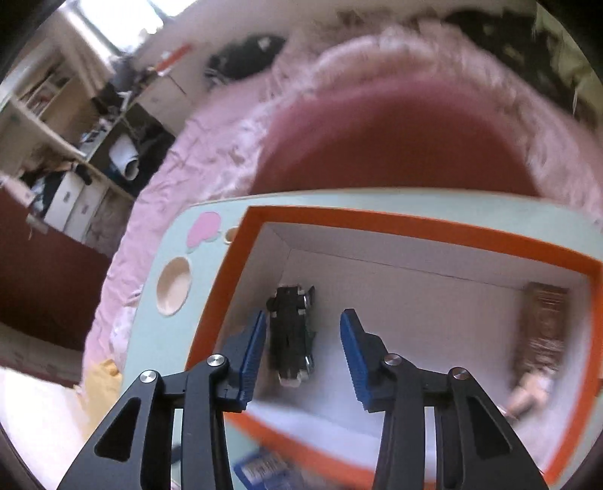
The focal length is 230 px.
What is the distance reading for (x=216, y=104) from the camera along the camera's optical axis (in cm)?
84.2

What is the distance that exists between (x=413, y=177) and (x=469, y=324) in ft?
0.408

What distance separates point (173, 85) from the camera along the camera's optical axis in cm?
80.9

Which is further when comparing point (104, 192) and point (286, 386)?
point (104, 192)

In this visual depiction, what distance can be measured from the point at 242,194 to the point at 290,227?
258 millimetres

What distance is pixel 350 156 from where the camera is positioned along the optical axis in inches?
7.47

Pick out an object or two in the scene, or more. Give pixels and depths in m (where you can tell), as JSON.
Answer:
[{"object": "black clip", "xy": [291, 331], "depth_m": 0.156}, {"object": "brown packet", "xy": [543, 328]}]

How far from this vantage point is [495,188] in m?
0.142

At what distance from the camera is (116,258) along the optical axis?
0.710 metres

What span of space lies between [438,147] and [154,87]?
1.371m

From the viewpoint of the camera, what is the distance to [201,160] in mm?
680

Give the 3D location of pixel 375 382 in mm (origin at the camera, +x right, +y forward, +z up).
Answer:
(26, 69, -44)

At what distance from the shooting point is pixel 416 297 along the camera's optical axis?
0.483 ft

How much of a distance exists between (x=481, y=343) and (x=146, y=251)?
0.781 m

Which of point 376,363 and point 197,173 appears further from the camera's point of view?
point 197,173

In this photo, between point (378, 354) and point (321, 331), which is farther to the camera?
point (321, 331)

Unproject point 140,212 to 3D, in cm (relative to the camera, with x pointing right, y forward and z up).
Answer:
(-62.1, 73.8, 17.1)

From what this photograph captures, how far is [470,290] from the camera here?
0.132m
